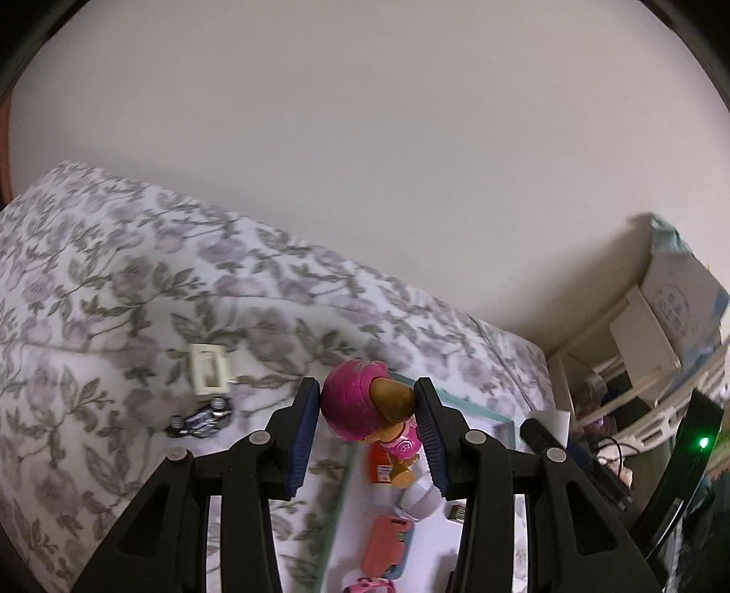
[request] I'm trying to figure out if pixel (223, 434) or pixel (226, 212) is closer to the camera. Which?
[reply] Pixel (223, 434)
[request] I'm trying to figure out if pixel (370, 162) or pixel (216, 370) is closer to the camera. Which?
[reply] Pixel (216, 370)
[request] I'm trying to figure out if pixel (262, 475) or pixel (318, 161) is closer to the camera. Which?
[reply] Pixel (262, 475)
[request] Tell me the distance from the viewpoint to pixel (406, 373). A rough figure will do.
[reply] 14 inches
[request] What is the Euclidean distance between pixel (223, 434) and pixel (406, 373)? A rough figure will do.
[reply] 9 inches
